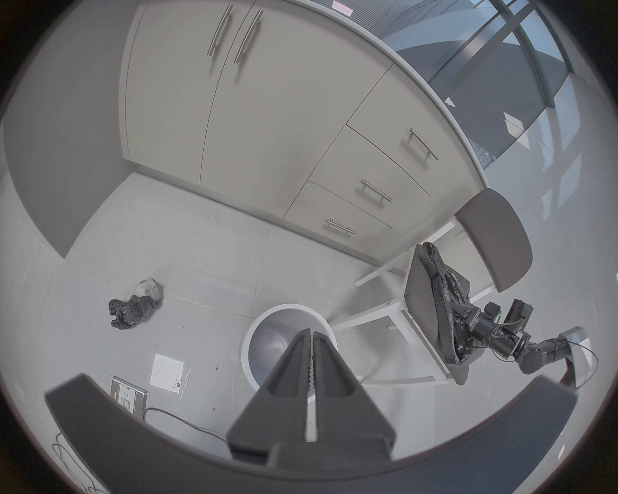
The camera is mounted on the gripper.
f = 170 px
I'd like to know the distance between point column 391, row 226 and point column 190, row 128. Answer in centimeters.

Close to 85.8 centimeters.

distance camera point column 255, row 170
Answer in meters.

It's 0.521 meters away.

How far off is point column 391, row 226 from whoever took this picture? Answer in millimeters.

Somewhere near 706 millimeters.

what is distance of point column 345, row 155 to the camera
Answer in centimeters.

Depth: 46.8 centimeters.

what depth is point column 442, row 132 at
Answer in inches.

Close to 14.0 inches.

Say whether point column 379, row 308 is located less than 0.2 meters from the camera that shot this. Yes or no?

no

